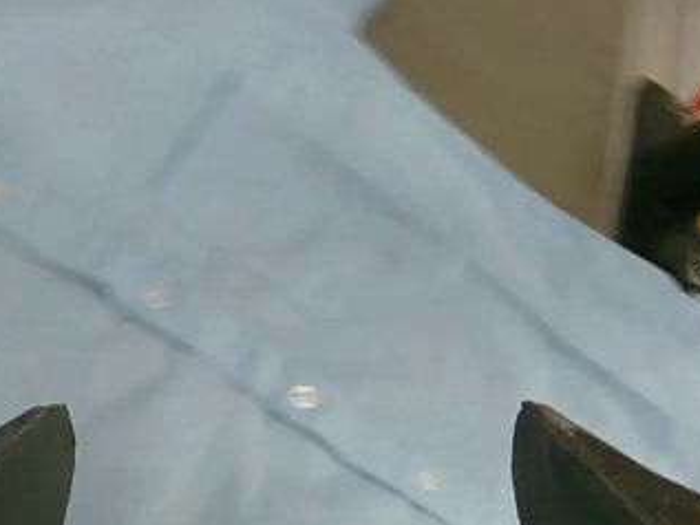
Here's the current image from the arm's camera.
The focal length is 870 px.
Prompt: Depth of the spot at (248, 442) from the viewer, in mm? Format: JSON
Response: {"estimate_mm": 407}

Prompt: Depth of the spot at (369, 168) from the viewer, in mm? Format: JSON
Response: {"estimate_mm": 516}

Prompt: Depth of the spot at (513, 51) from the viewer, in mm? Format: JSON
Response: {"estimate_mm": 638}

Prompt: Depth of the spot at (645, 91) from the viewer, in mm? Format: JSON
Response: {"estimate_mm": 697}

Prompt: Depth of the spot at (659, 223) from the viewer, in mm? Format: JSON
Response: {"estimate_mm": 639}

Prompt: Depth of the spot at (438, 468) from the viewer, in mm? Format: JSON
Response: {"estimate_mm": 464}

